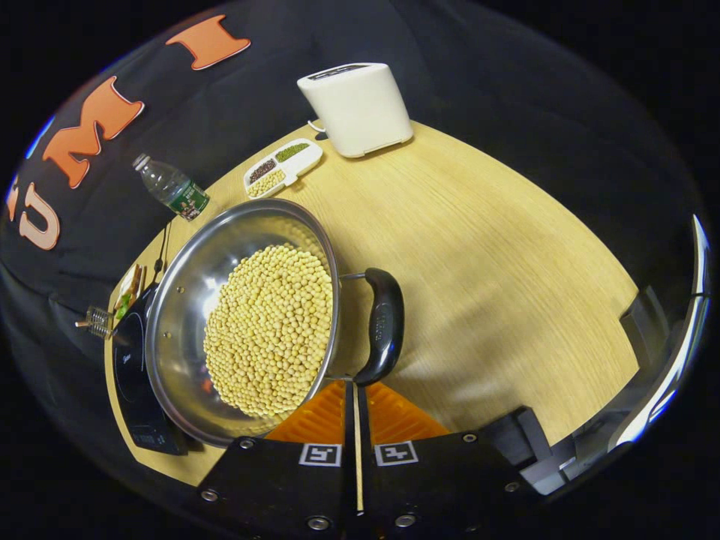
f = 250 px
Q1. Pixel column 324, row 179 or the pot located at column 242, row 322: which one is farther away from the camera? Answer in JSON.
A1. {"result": "pixel column 324, row 179"}

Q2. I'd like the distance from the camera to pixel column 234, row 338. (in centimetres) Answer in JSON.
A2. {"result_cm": 22.8}

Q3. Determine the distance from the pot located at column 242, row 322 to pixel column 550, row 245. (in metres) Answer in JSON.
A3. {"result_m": 0.323}

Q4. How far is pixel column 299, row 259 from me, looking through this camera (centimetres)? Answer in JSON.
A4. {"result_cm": 24.2}

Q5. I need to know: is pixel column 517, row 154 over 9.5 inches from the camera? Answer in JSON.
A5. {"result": true}

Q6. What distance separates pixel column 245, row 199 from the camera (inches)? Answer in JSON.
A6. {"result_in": 15.5}

